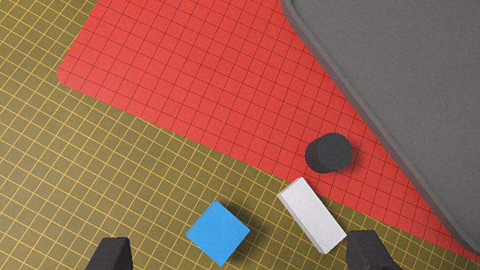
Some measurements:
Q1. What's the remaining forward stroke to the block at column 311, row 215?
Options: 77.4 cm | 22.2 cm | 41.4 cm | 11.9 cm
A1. 11.9 cm

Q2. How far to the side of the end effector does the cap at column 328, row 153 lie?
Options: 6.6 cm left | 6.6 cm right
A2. 6.6 cm right

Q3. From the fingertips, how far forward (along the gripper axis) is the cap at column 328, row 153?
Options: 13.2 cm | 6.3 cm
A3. 13.2 cm

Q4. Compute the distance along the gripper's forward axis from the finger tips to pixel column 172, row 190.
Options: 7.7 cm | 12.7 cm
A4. 12.7 cm

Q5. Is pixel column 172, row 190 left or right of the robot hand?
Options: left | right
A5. left

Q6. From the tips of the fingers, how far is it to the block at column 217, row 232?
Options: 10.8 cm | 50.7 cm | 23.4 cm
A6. 10.8 cm

